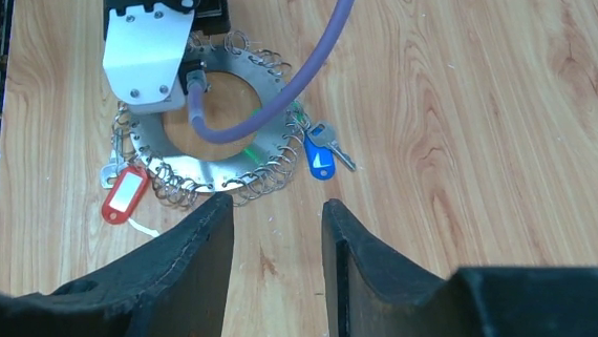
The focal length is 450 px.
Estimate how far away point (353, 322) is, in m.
0.073
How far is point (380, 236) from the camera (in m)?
0.374
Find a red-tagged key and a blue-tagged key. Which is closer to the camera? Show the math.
Red-tagged key: at (124, 193), depth ≈ 35.3 cm
Blue-tagged key: at (317, 161), depth ≈ 38.9 cm
Comparison: 35.3 < 38.9
Closer to the camera: red-tagged key
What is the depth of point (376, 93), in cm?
42.5
